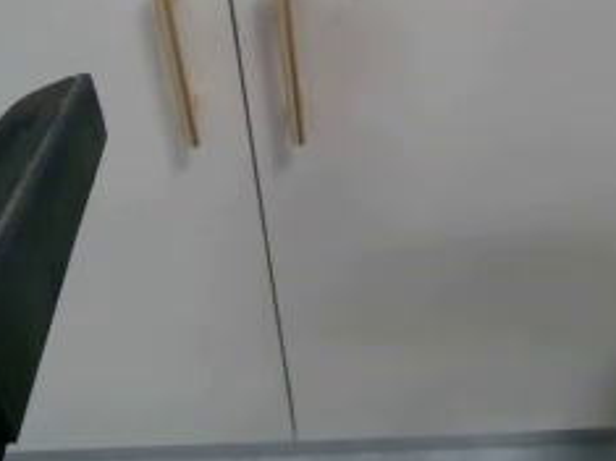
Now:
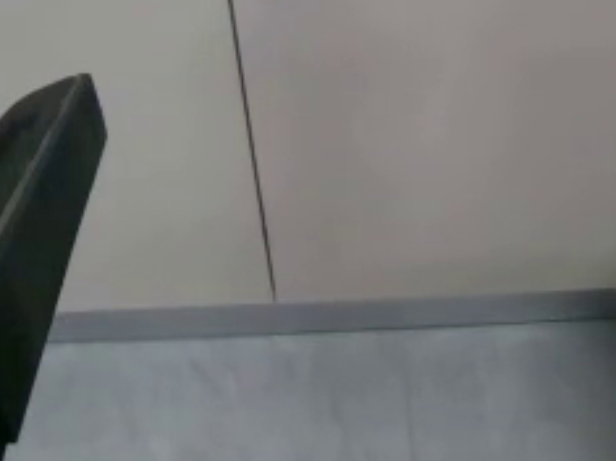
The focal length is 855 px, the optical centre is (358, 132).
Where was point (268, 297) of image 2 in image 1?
[290, 435]
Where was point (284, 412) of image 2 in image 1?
out of view
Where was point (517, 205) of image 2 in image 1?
[500, 369]
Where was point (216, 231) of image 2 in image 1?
[247, 389]
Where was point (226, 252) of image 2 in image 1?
[255, 404]
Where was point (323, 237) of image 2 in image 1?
[337, 392]
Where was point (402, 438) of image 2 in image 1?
out of view
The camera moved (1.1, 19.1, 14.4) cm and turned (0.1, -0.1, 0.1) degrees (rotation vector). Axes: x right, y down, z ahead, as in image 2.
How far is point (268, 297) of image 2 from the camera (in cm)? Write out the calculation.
In image 1: (290, 435)
Lens distortion: small
Without the rotation = (290, 435) rotated by (-0.1, 0.1, -0.1) degrees = (292, 437)
Shift in y = 437 − 297 = 140 px
Pixels from centre = 437 − 132 = 305 px
Depth = (focal length × move down − pixels from centre × move ahead) ÷ shift = (855 × 19.1 − 305 × 14.4) ÷ 140 = (16330.5 − 4392) ÷ 140 = 11938.5 ÷ 140 = 85.3 cm
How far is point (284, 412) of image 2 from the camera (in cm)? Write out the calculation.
In image 1: out of view, so can't triangulate
Estimated depth ≈ 87.9 cm
